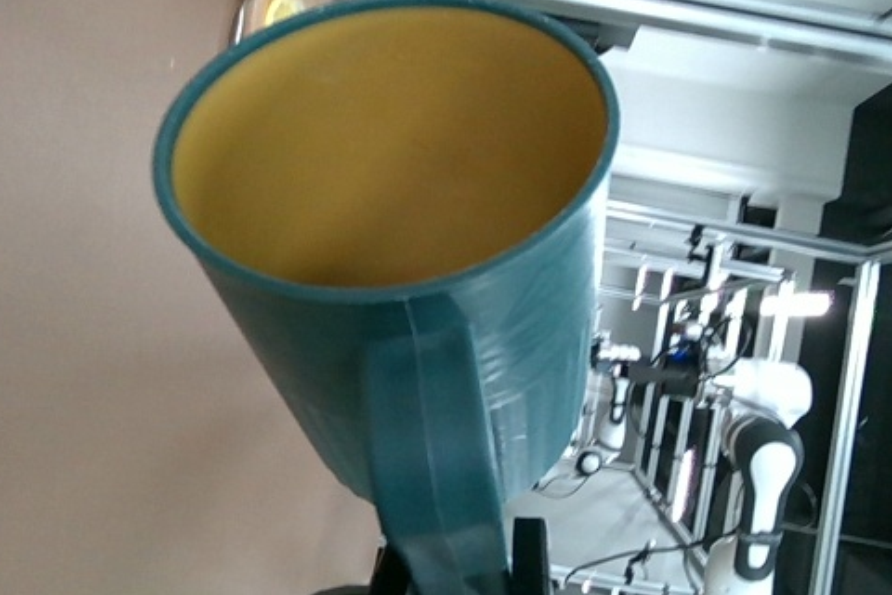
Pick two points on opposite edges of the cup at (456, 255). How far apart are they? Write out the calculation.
Real size ~ 10.1 cm
Edges: (301, 16), (572, 432)
Size in pixels = sqrt((572 - 301)**2 + (432 - 16)**2) = 496 px
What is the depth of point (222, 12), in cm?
60.5
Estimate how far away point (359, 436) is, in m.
0.125
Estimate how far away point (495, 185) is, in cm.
17.0
